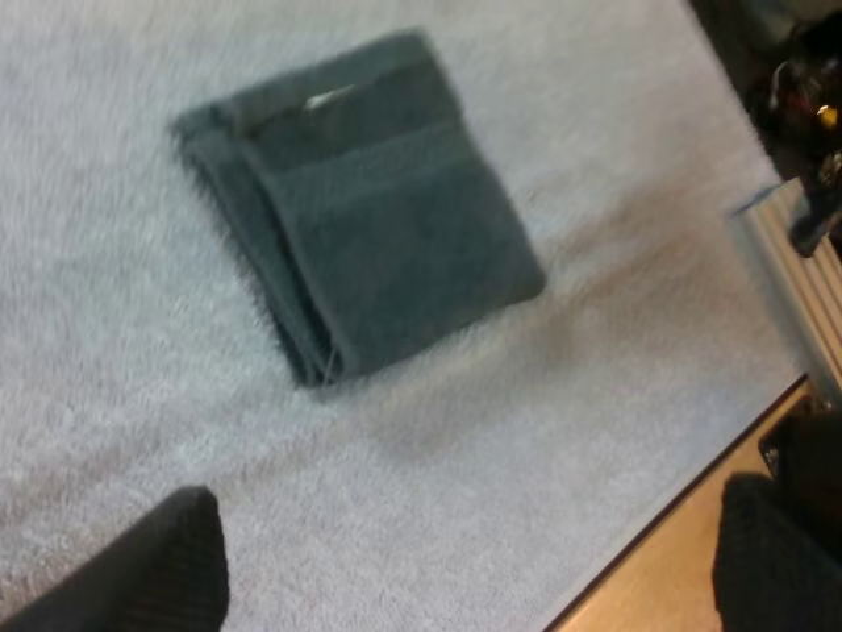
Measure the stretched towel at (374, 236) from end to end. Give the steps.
Actual size ≈ 14.5 cm
Edge pixels: (293, 74), (428, 344)
Size in pixels = √((428 − 293)² + (344 − 74)²) = 302 px
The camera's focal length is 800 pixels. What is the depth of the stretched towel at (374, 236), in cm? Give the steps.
Depth = focal length × actual size ÷ size in pixels = 800 × 14.5 ÷ 302 = 38.4 cm
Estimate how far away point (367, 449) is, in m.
0.367
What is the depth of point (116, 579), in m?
0.072
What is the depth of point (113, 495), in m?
0.302
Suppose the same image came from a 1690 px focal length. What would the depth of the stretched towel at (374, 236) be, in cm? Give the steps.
Depth = focal length × actual size ÷ size in pixels = 1690 × 14.5 ÷ 302 = 81.1 cm
